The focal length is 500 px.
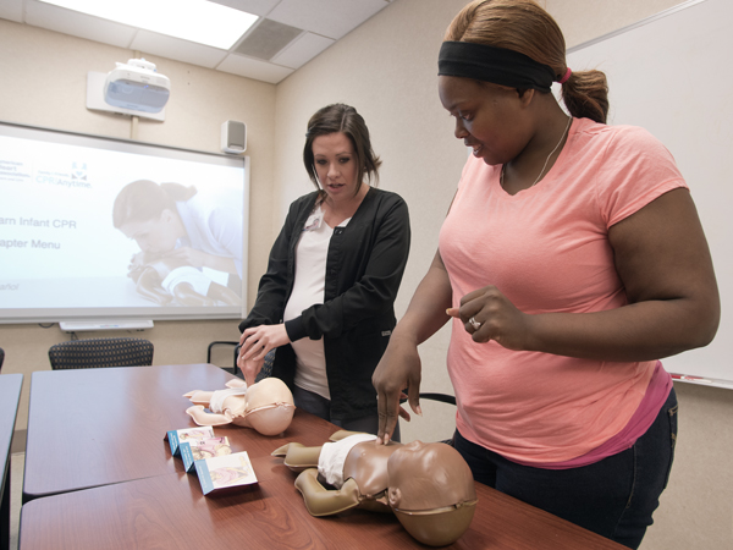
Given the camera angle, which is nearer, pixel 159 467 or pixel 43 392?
pixel 159 467

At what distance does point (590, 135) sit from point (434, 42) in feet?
7.78

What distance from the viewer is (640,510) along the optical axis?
2.49 feet

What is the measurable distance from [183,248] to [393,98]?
2176 millimetres

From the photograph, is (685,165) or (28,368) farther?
(28,368)

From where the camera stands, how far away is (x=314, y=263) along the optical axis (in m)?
1.56

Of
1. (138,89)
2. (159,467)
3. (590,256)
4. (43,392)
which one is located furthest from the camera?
(138,89)

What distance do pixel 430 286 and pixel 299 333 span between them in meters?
0.48

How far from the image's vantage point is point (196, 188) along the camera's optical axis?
4.27 meters

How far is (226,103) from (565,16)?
122 inches

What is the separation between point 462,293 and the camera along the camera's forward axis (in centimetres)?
93

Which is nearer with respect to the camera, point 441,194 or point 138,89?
point 441,194

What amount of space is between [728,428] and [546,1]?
194 cm

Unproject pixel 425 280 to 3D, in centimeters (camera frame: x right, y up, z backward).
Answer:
(12, -1, -106)

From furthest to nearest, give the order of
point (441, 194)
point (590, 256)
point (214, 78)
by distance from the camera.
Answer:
point (214, 78) > point (441, 194) > point (590, 256)

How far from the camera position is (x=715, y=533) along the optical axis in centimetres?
170

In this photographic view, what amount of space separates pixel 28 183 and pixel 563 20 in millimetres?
3596

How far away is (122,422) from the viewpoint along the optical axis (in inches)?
50.5

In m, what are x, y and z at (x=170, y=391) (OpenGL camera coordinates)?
(-0.63, -0.38, -1.62)

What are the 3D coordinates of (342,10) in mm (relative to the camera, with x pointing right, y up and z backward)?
(-158, 1753, -3326)

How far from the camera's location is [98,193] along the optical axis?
3.84 metres

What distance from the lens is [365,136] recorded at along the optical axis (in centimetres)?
160

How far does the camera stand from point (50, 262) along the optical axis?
3.68 m
